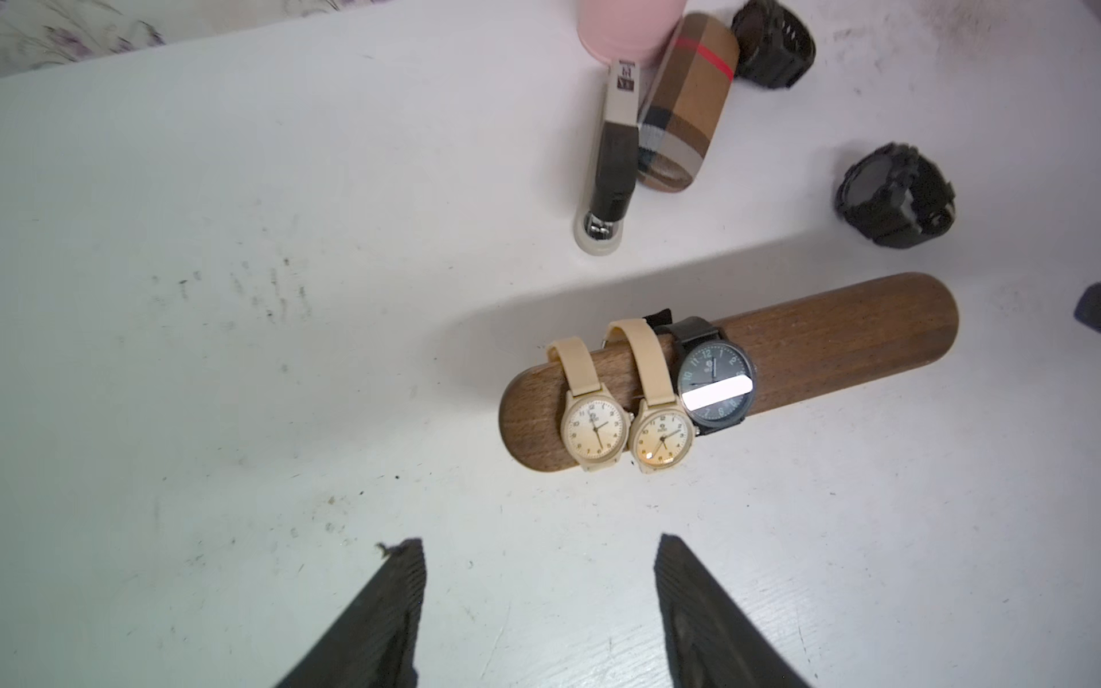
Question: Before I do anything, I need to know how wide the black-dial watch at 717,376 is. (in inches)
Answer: 1.5

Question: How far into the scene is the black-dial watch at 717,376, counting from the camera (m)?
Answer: 0.187

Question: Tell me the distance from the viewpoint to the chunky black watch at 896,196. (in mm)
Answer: 277

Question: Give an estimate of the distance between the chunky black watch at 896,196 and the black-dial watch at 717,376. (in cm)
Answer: 22.3

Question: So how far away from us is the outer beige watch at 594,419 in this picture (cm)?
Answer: 17.9

